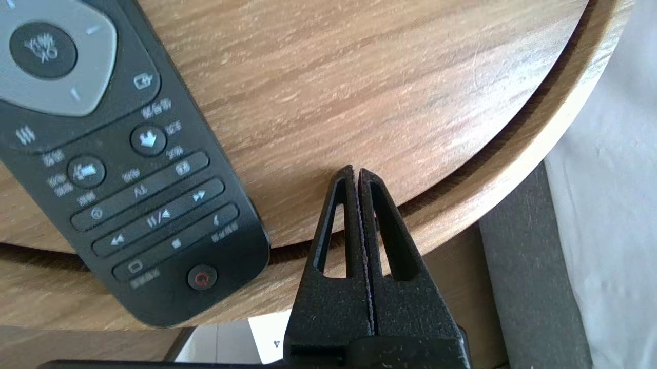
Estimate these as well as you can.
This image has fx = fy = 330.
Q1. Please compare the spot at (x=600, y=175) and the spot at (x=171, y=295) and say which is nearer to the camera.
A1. spot at (x=171, y=295)

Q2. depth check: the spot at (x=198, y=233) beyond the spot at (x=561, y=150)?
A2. no

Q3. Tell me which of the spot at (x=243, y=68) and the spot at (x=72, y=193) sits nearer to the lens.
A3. spot at (x=72, y=193)

